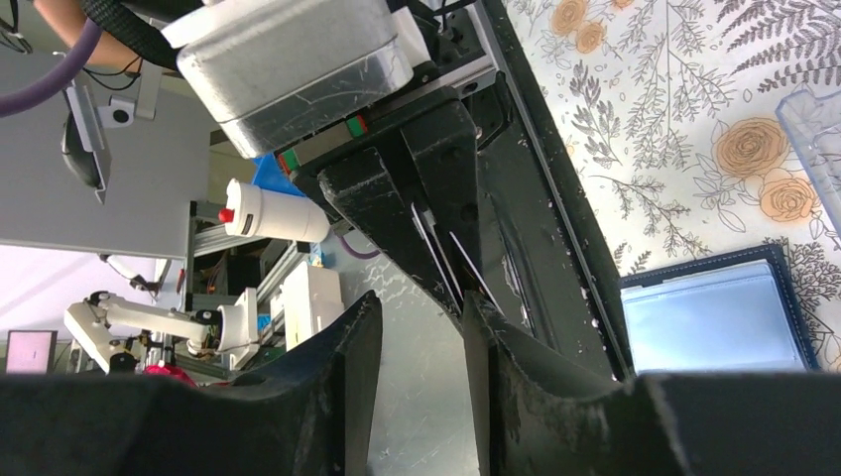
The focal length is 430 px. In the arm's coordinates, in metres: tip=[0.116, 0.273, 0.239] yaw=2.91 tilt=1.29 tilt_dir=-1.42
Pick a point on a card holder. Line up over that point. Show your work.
Card holder: pixel (713, 317)
Where the gripper would land: (695, 315)
Error right in the image ~ 0.011 m
Error up in the image ~ -0.002 m
Image right, in the arm's axes = (cos(yaw), sin(yaw)) = (cos(2.91), sin(2.91)) = (-0.973, 0.230)
Image up, in the arm's axes = (-sin(yaw), cos(yaw)) = (-0.230, -0.973)
Move = error right * image right + error up * image up = 0.011 * (-0.973, 0.230) + (-0.002) * (-0.230, -0.973) = (-0.010, 0.004) m
New position = tip + move = (0.116, 0.273) + (-0.010, 0.004) = (0.106, 0.277) m
Distance to move = sqrt((-0.010)**2 + 0.004**2) = 0.011 m
Already lined up (within 0.02 m)? 0.011 < 0.02, so yes
